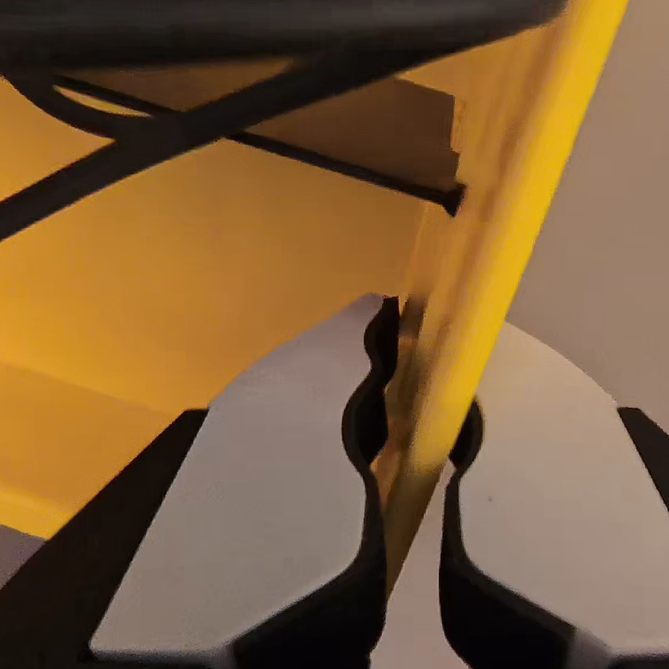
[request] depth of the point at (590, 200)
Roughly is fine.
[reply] Roughly 16 cm
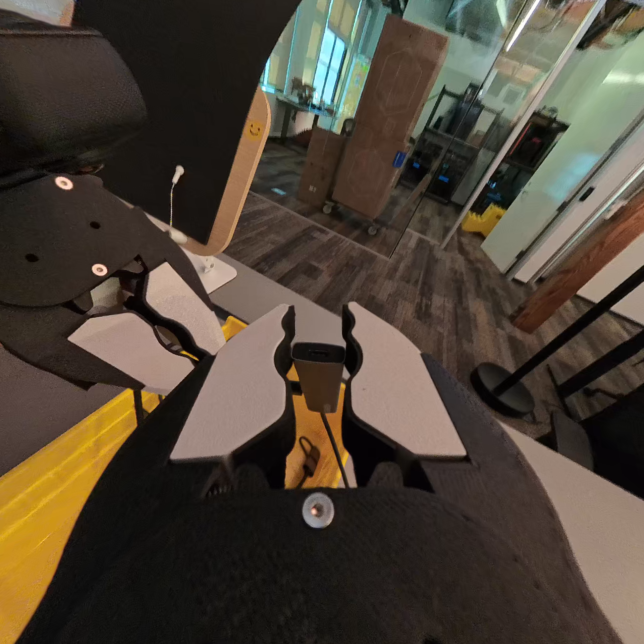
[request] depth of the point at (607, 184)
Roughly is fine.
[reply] Roughly 280 cm
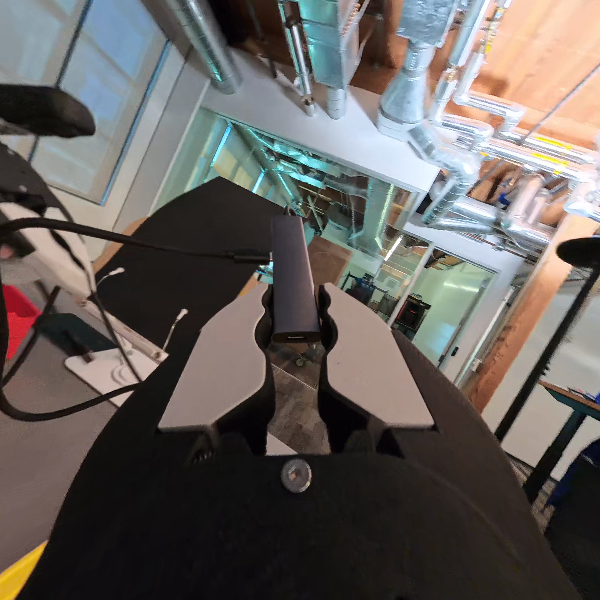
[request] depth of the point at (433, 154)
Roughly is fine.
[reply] Roughly 237 cm
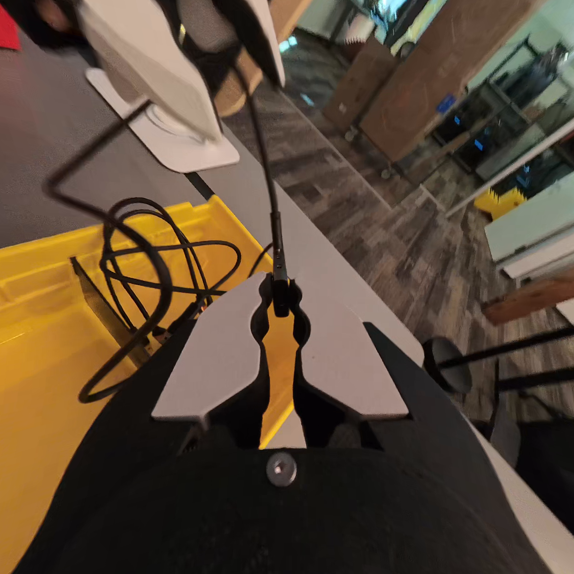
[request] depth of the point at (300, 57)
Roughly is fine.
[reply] Roughly 363 cm
